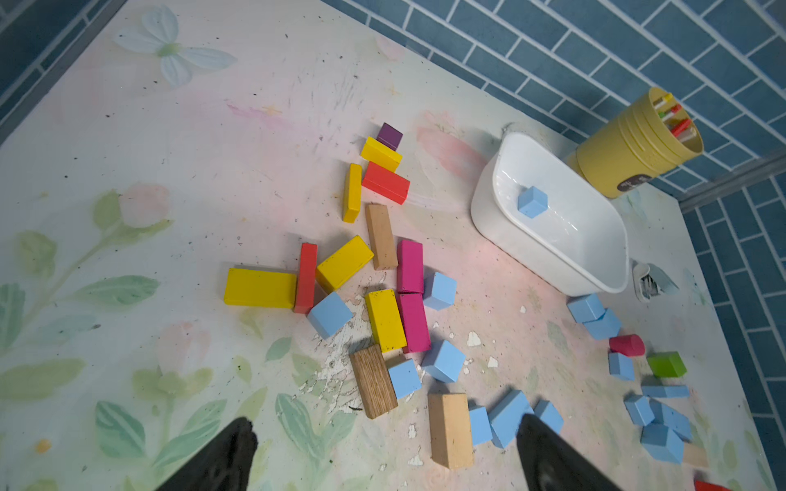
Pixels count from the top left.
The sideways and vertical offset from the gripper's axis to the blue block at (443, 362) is 6 centimeters to the right and 12 centimeters down.
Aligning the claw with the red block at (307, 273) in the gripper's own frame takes 7 centimeters to the left and 4 centimeters down.
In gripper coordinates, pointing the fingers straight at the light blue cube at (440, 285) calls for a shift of 6 centimeters to the right and 7 centimeters down.
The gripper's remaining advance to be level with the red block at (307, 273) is 16 centimeters.
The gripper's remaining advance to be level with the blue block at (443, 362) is 14 centimeters.
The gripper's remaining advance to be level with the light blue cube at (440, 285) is 20 centimeters.
